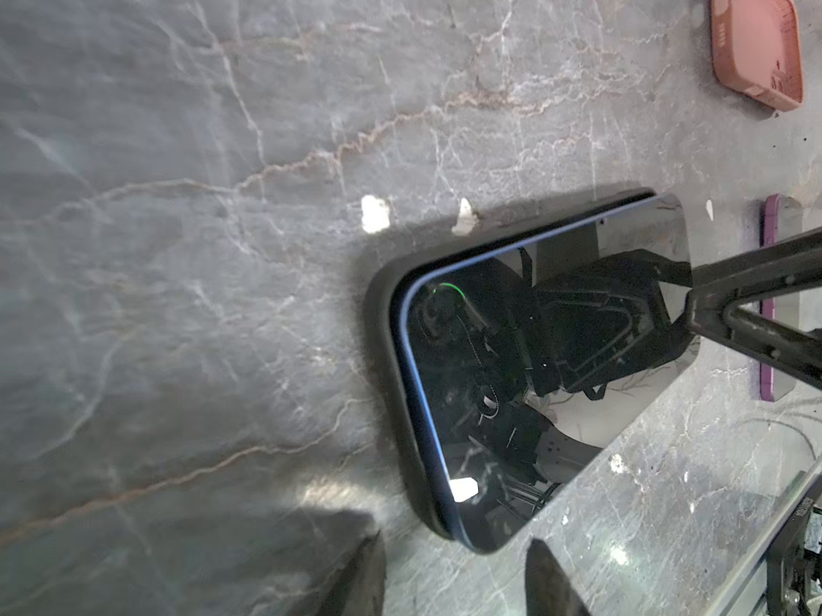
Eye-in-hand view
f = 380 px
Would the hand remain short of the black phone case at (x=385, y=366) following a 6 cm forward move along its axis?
No
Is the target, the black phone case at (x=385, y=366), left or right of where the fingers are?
left
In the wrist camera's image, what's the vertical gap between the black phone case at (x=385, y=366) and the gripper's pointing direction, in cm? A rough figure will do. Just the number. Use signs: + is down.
-4
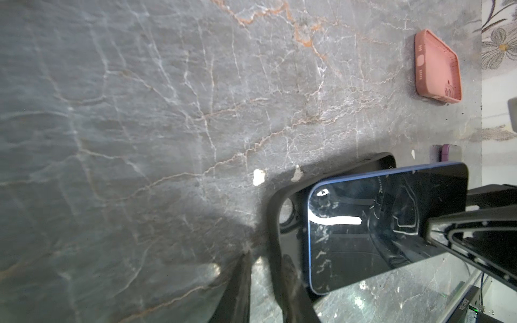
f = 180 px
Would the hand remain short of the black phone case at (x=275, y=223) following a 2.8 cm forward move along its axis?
No
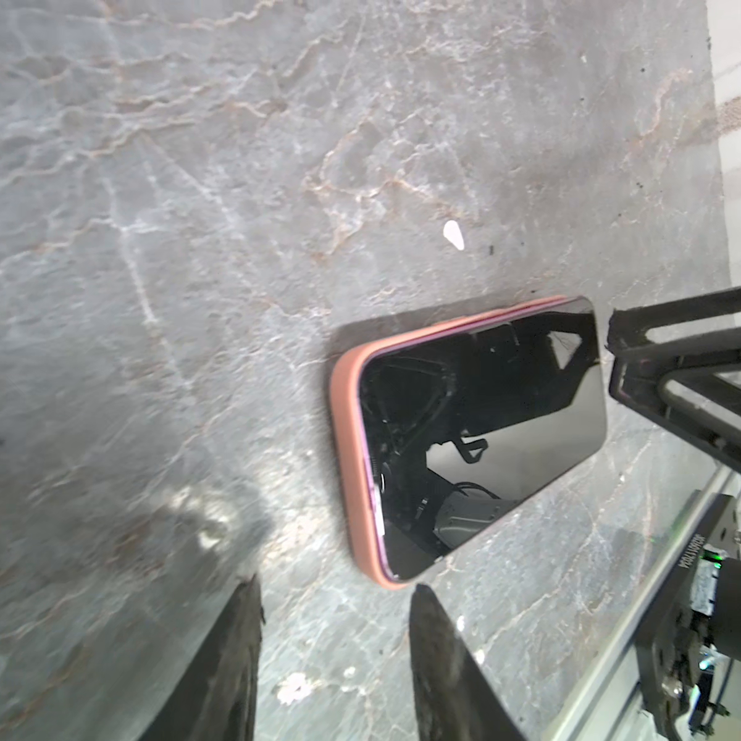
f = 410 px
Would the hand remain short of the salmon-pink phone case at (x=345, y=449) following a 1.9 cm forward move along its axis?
Yes
